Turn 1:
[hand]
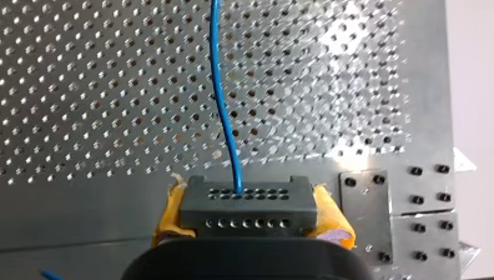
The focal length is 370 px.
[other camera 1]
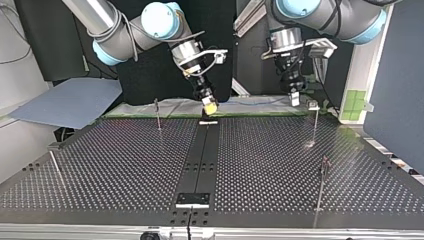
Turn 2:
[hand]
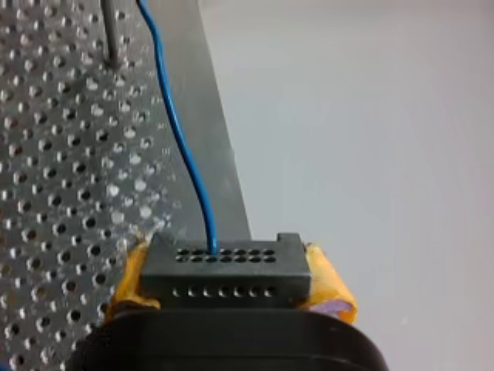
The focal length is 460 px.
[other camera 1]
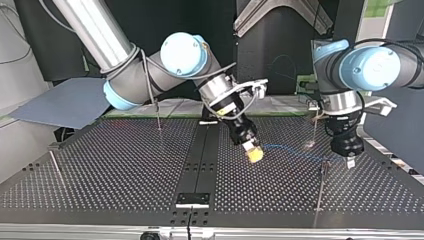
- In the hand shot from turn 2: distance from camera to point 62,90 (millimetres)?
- 338 mm
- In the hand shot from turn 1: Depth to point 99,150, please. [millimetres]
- 384 mm
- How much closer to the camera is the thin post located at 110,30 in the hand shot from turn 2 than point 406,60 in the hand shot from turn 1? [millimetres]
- 95 mm
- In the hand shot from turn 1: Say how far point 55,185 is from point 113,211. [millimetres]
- 64 mm
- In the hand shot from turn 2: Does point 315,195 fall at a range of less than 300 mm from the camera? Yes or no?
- no
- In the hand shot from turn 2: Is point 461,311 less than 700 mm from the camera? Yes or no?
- yes
